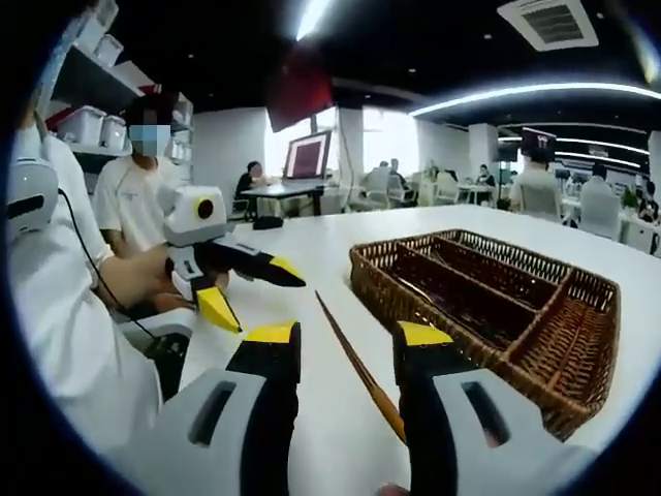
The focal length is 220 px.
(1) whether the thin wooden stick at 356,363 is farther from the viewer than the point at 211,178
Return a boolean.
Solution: false
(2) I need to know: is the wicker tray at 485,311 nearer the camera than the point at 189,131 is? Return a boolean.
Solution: true
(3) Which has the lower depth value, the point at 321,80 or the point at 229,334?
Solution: the point at 229,334
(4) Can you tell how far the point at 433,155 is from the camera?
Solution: around 4723 millimetres
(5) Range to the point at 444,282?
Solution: around 243 millimetres
